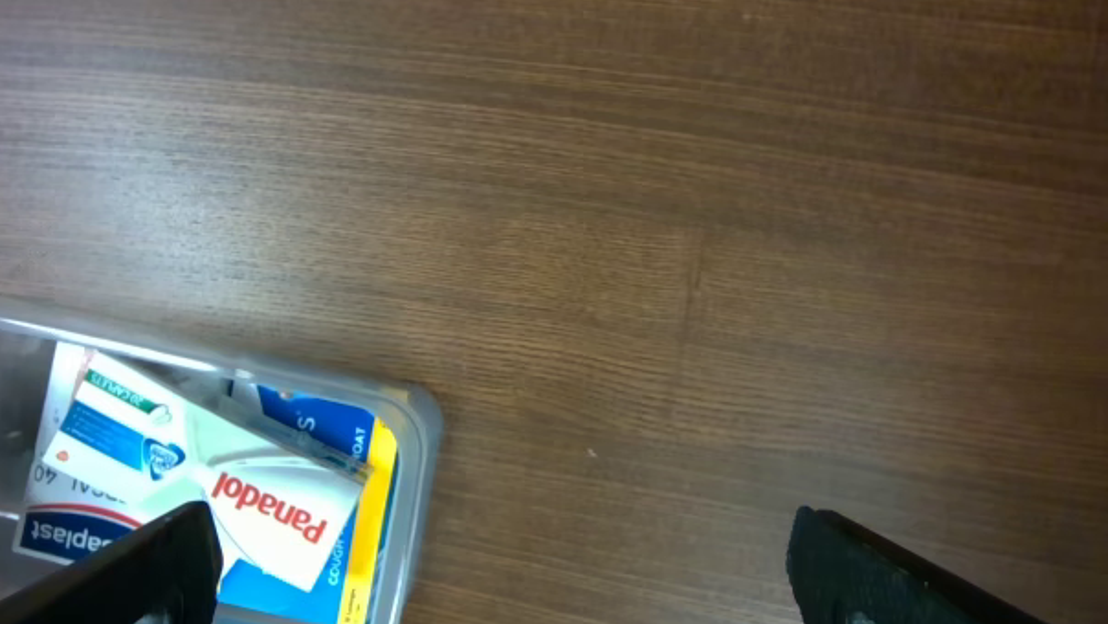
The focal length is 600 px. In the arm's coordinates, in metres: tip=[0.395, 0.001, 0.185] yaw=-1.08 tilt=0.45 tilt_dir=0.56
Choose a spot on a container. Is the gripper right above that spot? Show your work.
Container: at (0, 333)
Spot straight below the gripper: (533, 395)
Gap right in the picture: about -0.280 m
Gap up in the picture: about 0.030 m
Picture right, in the arm's axes = (cos(yaw), sin(yaw)) = (cos(-1.08), sin(-1.08)) = (0.471, -0.882)
Picture up, in the arm's axes = (-sin(yaw), cos(yaw)) = (0.882, 0.471)
Move = gap right * picture right + gap up * picture up = -0.280 * (0.471, -0.882) + 0.030 * (0.882, 0.471) = (-0.105, 0.261) m
New position = tip + move = (0.395, 0.001) + (-0.105, 0.261) = (0.290, 0.262) m
Distance to move = sqrt((-0.105)^2 + 0.261^2) = 0.281 m
Lined up (within 0.02 m)? 0.281 >= 0.02, so no
